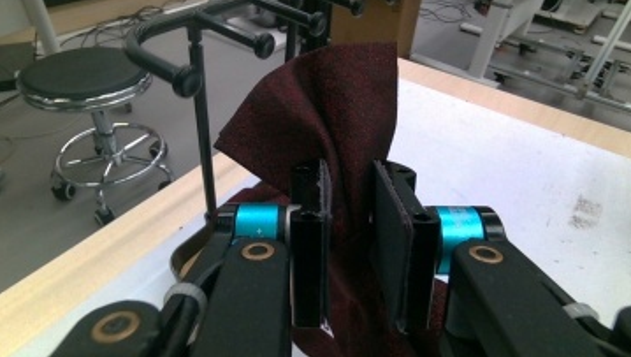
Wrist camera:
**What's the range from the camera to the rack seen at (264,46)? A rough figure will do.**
178 millimeters.

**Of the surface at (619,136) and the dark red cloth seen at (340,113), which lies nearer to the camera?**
The dark red cloth seen at (340,113).

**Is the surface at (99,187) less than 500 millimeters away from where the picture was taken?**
No.

